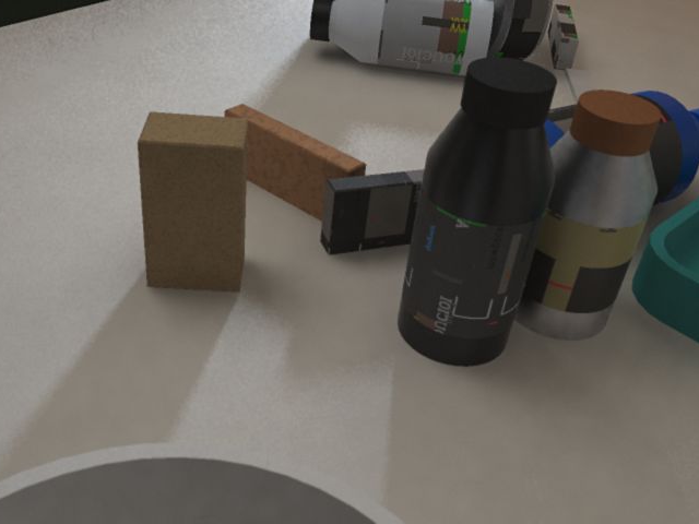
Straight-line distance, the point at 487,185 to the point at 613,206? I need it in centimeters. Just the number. 5.8
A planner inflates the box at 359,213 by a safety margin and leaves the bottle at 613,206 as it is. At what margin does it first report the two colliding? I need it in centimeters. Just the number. 4.0
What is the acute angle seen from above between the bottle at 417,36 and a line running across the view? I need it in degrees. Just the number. 6
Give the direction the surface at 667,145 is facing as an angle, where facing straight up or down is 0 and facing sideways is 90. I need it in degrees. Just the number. 54
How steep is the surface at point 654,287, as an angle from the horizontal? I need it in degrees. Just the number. 90
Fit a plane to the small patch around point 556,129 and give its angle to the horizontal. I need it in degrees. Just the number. 14
